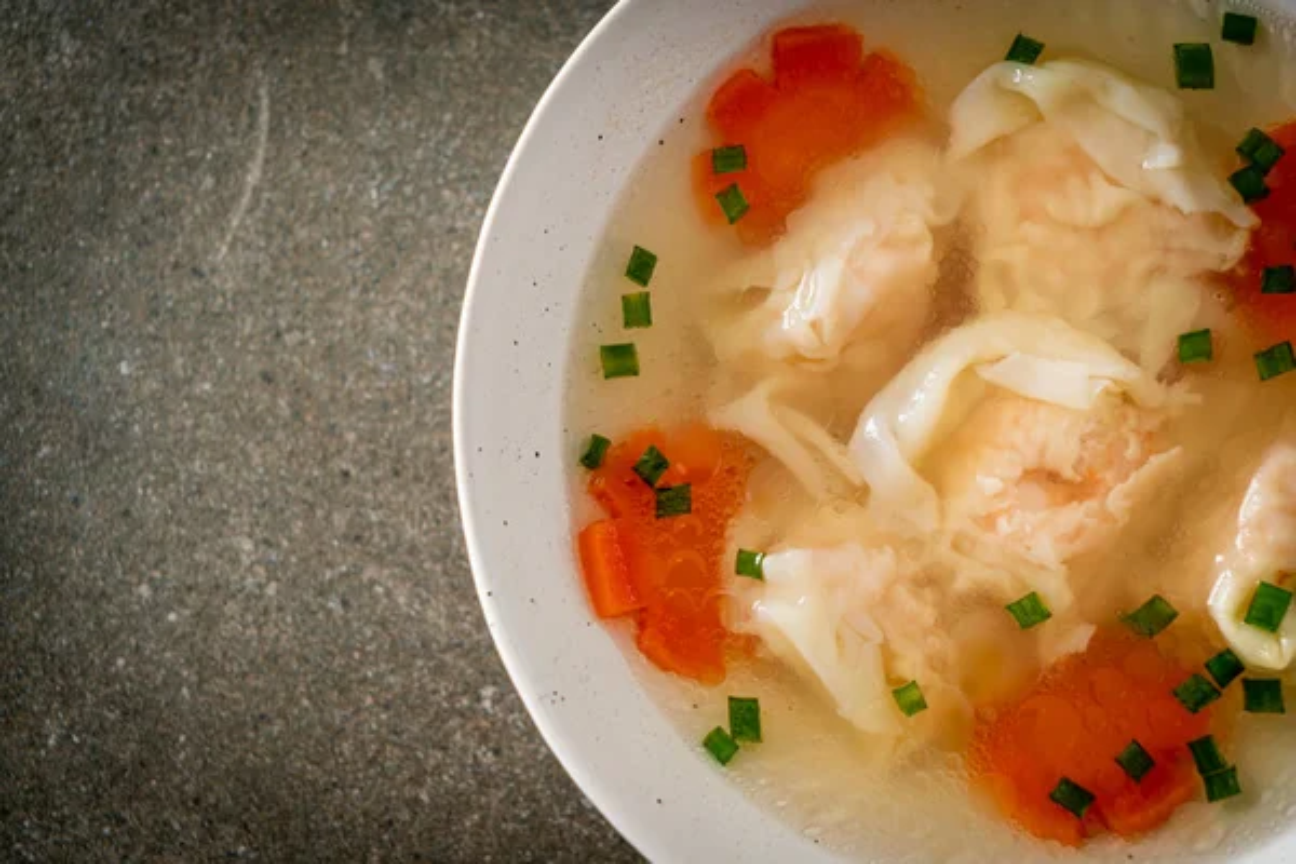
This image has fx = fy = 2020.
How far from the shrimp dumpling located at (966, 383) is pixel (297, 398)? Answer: My estimate is 10.8cm.
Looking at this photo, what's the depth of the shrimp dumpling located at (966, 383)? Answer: Around 28.6cm.
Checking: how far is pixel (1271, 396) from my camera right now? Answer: It's roughly 28.4cm from the lens.
